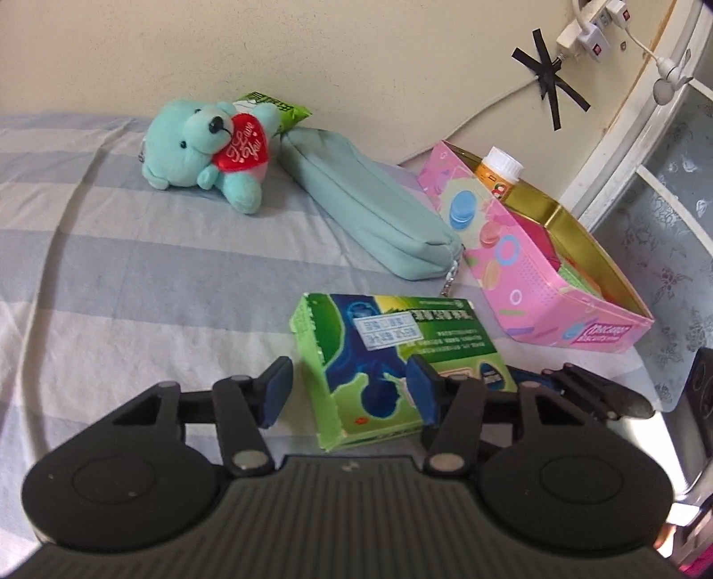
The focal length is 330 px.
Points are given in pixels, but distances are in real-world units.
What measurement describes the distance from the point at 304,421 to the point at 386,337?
61 mm

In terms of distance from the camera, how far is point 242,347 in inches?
6.68

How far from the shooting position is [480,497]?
50 millimetres

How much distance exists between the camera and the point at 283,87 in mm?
355

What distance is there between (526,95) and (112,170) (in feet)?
1.894

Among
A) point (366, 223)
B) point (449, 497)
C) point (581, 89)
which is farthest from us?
point (581, 89)

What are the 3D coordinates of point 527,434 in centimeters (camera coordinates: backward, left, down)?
(-6.4, -4.2, 3.4)

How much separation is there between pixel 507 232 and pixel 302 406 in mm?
240

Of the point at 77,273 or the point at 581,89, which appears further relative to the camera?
the point at 581,89

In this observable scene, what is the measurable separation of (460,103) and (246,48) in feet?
1.016

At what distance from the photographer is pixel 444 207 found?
0.396m

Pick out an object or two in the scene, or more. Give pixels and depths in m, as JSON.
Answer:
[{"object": "blue pouch", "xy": [370, 218], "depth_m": 0.257}, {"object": "striped bed", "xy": [134, 267], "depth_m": 0.173}, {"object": "pink tin", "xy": [535, 285], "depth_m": 0.247}, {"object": "teddy", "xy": [210, 151], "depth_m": 0.215}, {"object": "green box", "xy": [392, 370], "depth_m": 0.162}, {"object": "bottle", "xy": [499, 171], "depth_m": 0.341}]

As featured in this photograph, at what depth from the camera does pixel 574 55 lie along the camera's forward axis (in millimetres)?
335

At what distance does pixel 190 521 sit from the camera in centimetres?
4.1

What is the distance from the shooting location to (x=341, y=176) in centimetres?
28.8

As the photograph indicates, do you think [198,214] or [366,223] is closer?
[198,214]

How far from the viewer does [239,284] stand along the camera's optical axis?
19.8 cm

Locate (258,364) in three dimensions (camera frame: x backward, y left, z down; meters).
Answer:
(-0.166, 0.047, 0.041)
